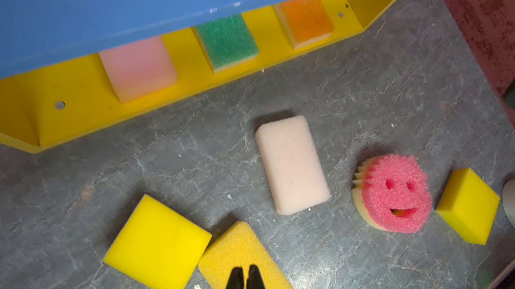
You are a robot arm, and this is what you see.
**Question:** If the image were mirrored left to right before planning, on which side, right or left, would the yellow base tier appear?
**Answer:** Right

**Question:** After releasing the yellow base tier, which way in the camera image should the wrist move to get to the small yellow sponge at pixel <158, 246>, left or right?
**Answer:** Right

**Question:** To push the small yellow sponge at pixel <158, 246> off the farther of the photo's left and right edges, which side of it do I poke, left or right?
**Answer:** Left

